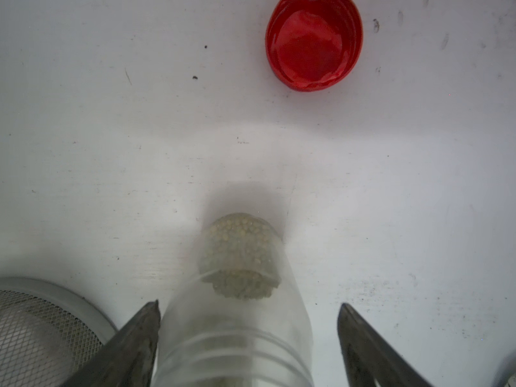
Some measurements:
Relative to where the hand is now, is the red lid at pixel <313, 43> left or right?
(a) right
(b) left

(a)

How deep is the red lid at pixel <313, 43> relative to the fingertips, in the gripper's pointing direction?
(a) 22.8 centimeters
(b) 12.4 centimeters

(b)

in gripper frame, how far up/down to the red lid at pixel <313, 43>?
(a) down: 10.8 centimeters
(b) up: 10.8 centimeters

(b)

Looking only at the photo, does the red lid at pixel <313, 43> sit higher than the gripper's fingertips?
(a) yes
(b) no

(a)

